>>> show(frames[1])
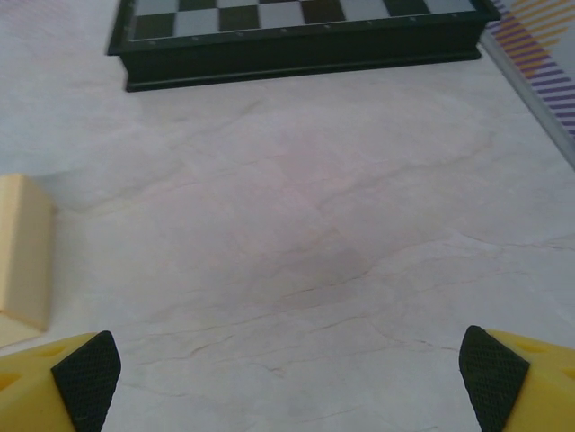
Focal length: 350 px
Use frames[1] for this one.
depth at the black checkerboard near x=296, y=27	0.321 meters
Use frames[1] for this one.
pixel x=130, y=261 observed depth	0.251 meters
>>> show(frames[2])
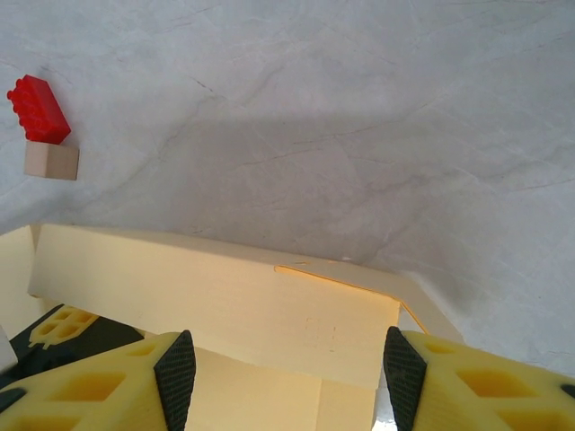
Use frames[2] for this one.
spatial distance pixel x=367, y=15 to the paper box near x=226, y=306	0.202 meters
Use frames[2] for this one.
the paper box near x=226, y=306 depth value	0.148 meters
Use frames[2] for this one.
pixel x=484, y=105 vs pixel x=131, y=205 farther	Pixel x=131, y=205
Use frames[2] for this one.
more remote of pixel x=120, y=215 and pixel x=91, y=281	Pixel x=120, y=215
